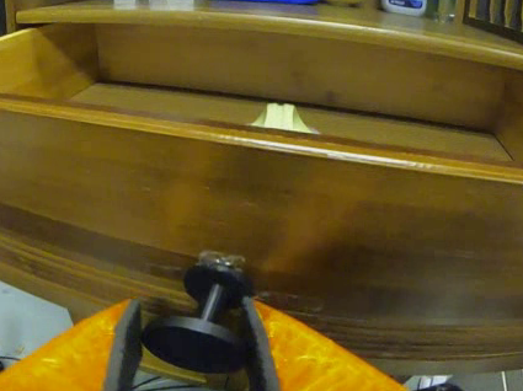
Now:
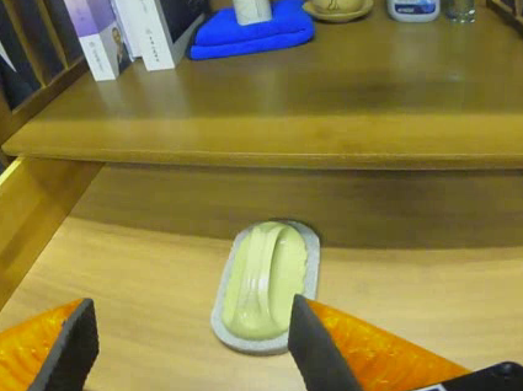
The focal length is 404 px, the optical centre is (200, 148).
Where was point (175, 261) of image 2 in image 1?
hidden
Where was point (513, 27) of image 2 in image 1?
[486, 28]
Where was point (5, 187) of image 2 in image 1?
[7, 44]
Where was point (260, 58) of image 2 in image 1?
[269, 7]
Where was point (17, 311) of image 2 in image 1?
out of view
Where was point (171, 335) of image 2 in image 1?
hidden
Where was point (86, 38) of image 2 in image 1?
out of view
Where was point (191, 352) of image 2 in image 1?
hidden
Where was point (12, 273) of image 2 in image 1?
out of view
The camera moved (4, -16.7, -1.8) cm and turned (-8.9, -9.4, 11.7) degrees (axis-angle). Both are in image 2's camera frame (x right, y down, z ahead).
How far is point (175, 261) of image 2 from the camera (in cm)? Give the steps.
Match in image 1: hidden, so can't triangulate
Estimated depth ≈ 35.1 cm
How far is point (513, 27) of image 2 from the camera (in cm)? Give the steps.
Match in image 1: (486, 28)
Lens distortion: too large to triangulate
Estimated depth ≈ 33.9 cm
